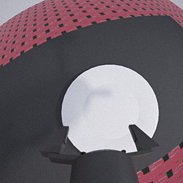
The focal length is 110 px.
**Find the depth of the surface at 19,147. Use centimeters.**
23.9 cm

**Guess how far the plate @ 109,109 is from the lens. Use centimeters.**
25.7 cm

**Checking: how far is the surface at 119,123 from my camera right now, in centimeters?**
24.3 cm

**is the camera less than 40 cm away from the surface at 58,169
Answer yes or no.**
yes

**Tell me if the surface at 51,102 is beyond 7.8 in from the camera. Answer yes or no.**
yes

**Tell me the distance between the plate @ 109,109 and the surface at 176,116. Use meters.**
0.211 m

